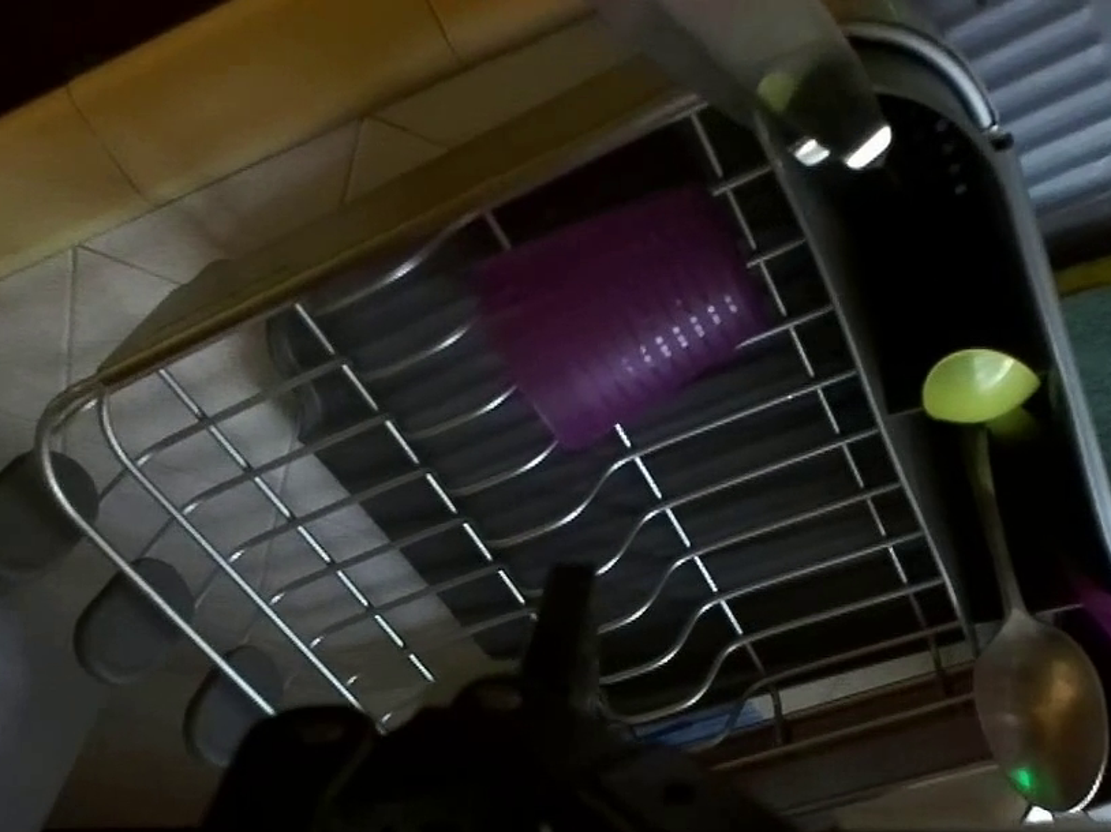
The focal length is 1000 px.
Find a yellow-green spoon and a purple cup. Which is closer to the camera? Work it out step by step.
Yellow-green spoon: at (979, 386), depth ~ 29.1 cm
Purple cup: at (624, 321), depth ~ 33.2 cm
Compare the depths: 29.1 < 33.2
Closer to the camera: yellow-green spoon
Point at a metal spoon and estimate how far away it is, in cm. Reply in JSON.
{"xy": [1042, 708], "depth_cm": 33.5}
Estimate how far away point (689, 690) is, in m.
0.51
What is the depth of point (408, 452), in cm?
44.6
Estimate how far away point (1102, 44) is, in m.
0.34
